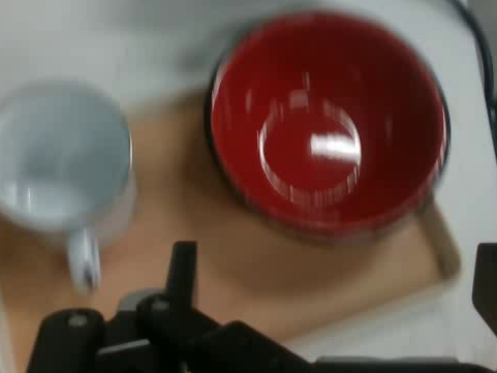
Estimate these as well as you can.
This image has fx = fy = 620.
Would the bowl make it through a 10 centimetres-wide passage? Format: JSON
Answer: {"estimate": false}
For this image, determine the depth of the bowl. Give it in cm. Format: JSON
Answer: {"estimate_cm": 45.6}
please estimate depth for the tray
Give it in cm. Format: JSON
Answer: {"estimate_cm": 42.5}
